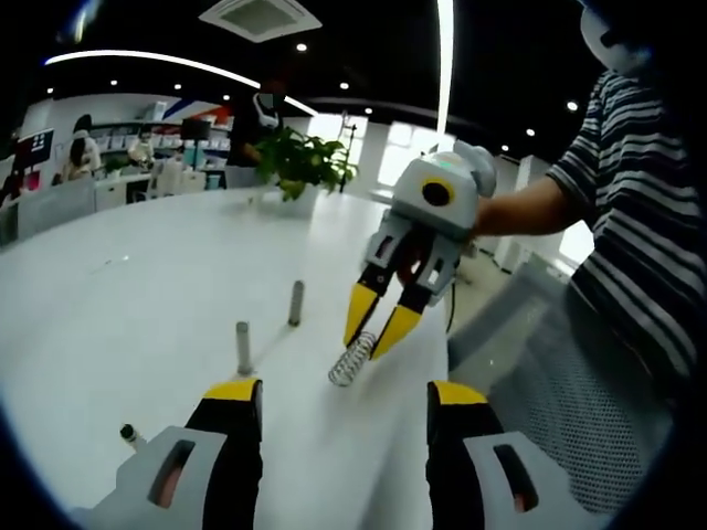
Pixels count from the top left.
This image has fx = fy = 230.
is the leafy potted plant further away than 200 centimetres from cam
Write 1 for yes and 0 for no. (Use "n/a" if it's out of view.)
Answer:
0
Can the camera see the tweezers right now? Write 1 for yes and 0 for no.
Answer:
0
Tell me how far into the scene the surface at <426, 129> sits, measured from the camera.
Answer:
406 centimetres
